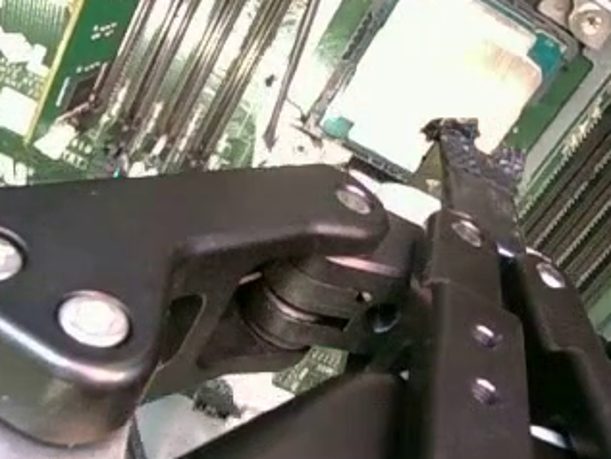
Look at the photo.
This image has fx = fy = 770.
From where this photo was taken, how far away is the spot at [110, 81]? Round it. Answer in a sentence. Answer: The camera is separated from the spot at [110, 81] by 21 cm.
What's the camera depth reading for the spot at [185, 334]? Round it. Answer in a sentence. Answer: The image puts the spot at [185, 334] at a depth of 10 cm.
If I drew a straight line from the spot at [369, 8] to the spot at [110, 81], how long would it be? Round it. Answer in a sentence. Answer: The distance of the spot at [369, 8] from the spot at [110, 81] is about 7 cm.
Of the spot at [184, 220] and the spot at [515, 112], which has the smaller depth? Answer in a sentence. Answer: Between the spot at [515, 112] and the spot at [184, 220], the nearer to the camera turns out to be the spot at [184, 220].
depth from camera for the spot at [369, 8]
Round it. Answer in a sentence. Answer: The spot at [369, 8] is at a depth of 20 cm.
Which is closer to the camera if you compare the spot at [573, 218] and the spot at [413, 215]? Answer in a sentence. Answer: Of the two, the spot at [573, 218] and the spot at [413, 215], the one nearest the camera is the spot at [413, 215].
